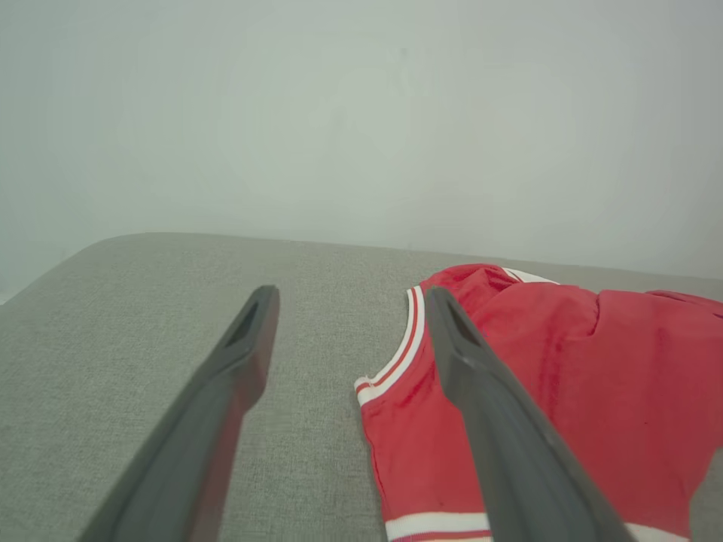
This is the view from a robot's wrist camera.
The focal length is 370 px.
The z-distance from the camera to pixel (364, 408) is 23.2cm.
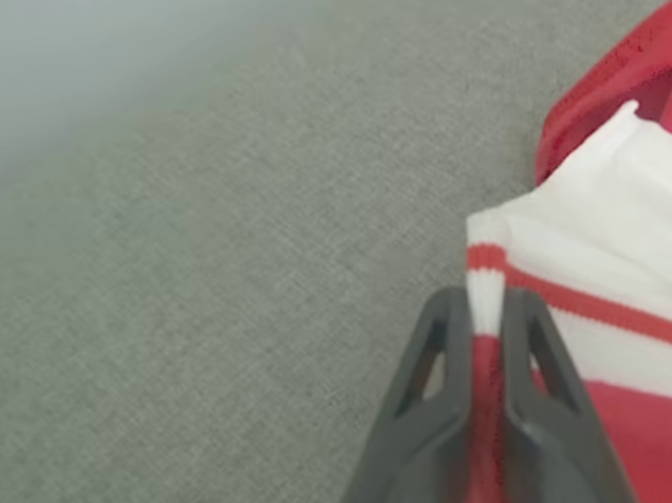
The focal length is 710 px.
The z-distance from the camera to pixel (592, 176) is 17.9cm.
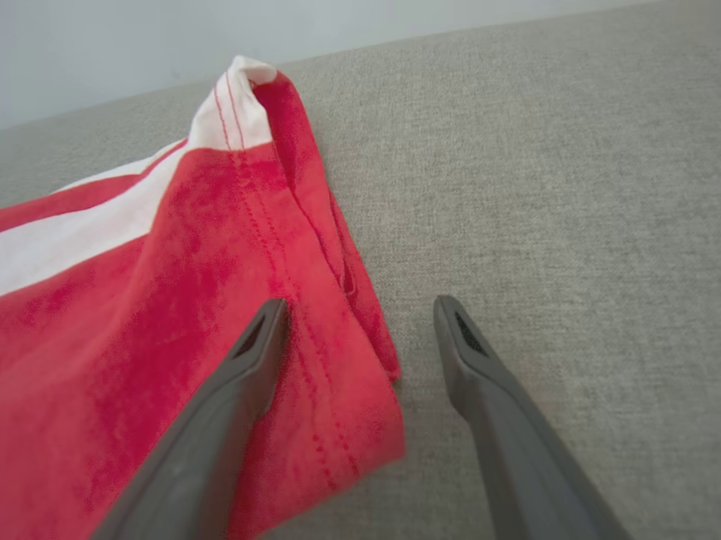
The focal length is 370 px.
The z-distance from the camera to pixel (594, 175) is 12.5cm.
